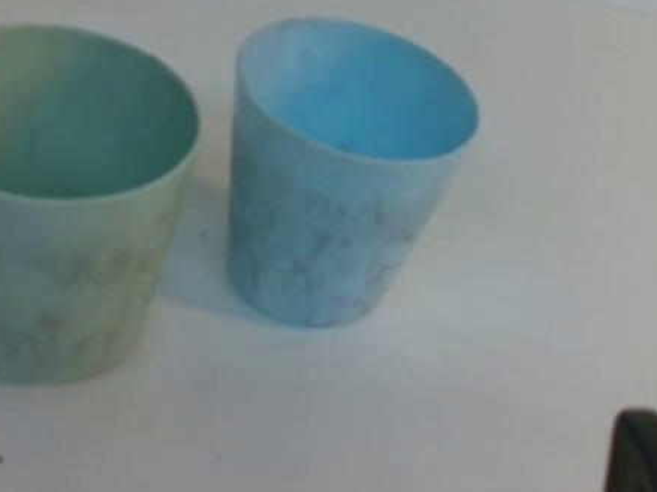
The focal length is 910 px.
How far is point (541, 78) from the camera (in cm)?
49.8
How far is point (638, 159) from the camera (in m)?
0.462
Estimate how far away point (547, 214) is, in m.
0.411
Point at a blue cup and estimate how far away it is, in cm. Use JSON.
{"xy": [344, 168], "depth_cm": 25.8}
